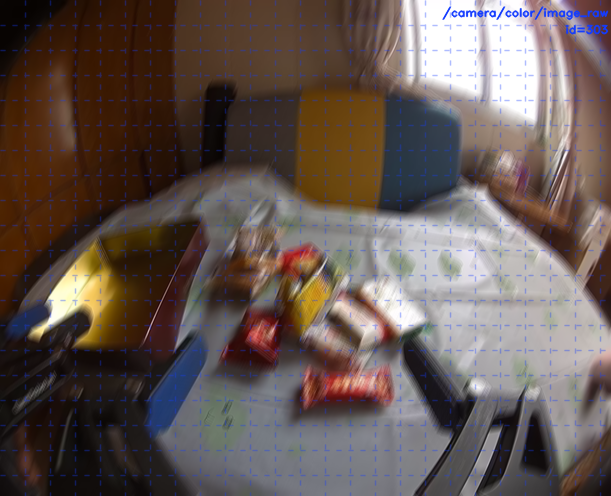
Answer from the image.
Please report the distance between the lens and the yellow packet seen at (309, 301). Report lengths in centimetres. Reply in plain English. The range from the camera to the yellow packet seen at (309, 301) is 23.2 cm.
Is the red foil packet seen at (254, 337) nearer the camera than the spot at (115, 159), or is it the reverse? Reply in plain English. Checking the red foil packet seen at (254, 337) against the spot at (115, 159), the one with less depth is the red foil packet seen at (254, 337).
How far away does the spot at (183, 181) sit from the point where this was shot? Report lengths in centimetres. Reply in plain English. In this image, the depth of the spot at (183, 181) is roughly 82.3 cm.
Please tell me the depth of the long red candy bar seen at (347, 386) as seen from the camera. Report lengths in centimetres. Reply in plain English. The long red candy bar seen at (347, 386) lies at roughly 18.0 cm from the camera.
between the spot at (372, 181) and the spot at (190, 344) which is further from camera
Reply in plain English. Between the spot at (372, 181) and the spot at (190, 344), the object deeper in the scene is the spot at (372, 181).
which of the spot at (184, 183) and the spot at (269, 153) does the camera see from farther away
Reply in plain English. Of the spot at (184, 183) and the spot at (269, 153), the camera is farther from the spot at (269, 153).
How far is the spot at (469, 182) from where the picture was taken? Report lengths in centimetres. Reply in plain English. The spot at (469, 182) lies at roughly 99.8 cm from the camera.
